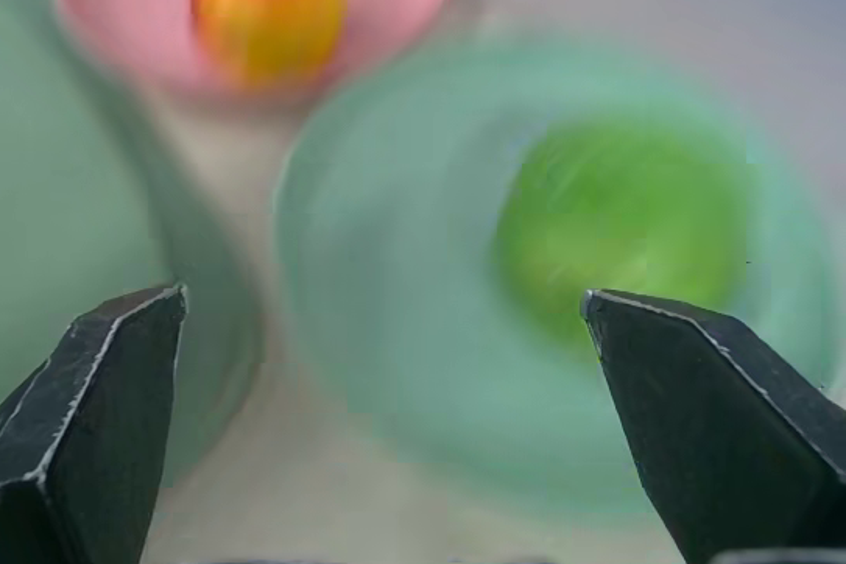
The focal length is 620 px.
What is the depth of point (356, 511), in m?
0.18
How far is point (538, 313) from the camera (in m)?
0.22
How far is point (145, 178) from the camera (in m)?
0.24
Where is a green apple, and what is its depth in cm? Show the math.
Pixel: (619, 231)
Edges: (496, 237), (743, 237)
Apparent size = 743 − 496 = 247 px
Actual size ≈ 9.1 cm
Distance = focal length × actual size ÷ apparent size = 620 × 9.1 ÷ 247 = 22.8 cm
